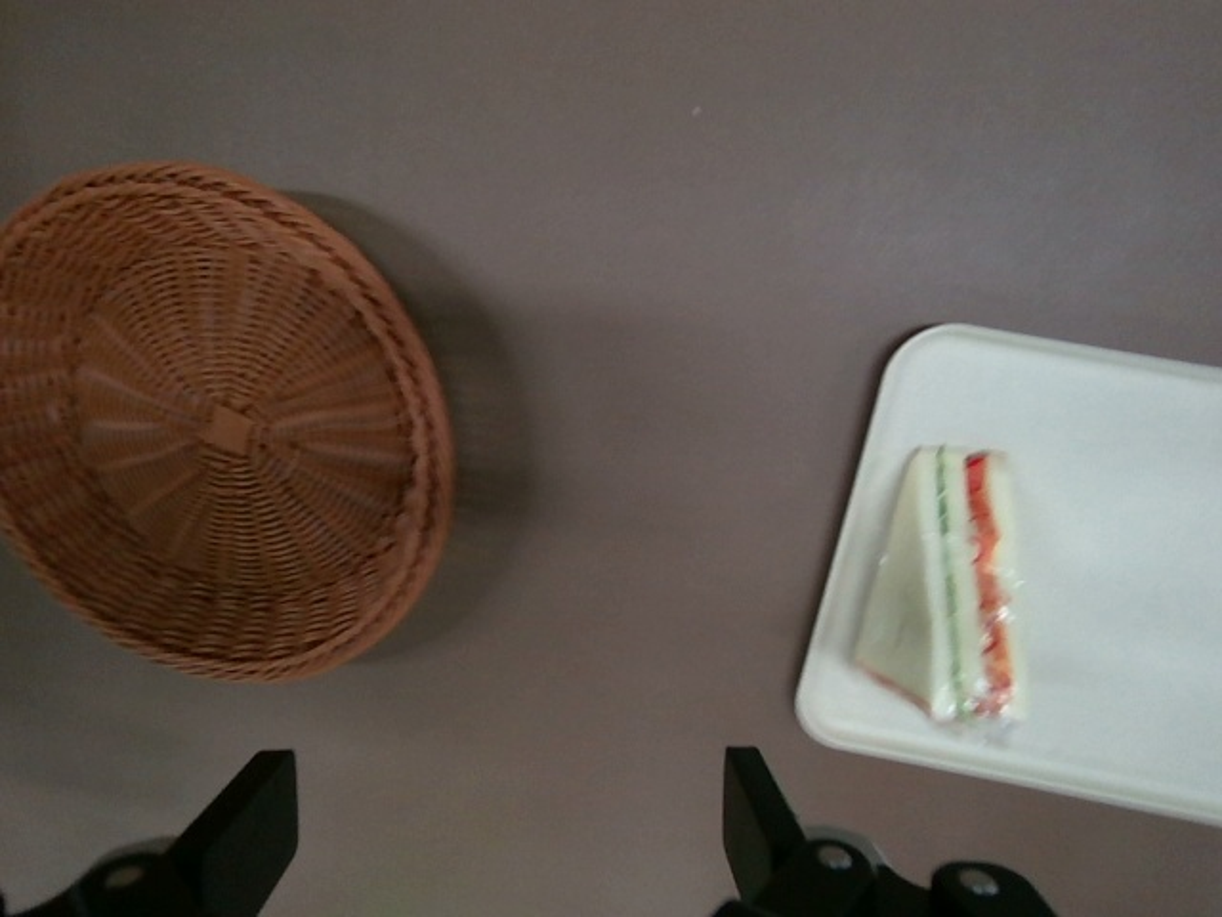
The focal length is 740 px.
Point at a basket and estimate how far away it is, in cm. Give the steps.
Position in the image: (209, 411)
Edges: (227, 176), (227, 677)
Size in the image = 677 - 176 = 501 px
Real size: about 28.6 cm
Depth = focal length * real size / size in the image = 740 * 28.6 / 501 = 42.2 cm
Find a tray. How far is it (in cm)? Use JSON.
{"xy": [1127, 440], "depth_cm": 40.3}
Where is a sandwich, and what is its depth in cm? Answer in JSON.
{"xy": [948, 581], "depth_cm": 36.6}
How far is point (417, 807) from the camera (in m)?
0.529
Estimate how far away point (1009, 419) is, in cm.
40.7
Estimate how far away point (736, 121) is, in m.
0.382
